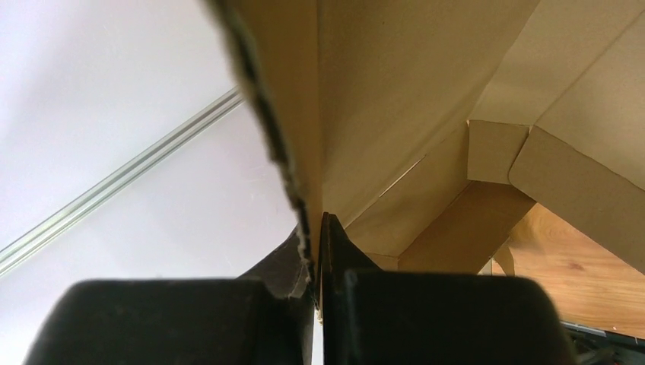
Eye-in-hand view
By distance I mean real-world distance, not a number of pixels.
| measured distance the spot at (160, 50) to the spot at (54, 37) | 6.1 inches |
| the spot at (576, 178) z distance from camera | 10.2 inches |
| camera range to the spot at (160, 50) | 20.4 inches |
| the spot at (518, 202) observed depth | 12.0 inches |
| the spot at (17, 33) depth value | 13.9 inches |
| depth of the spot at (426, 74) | 6.8 inches |
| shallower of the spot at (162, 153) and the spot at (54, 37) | the spot at (54, 37) |
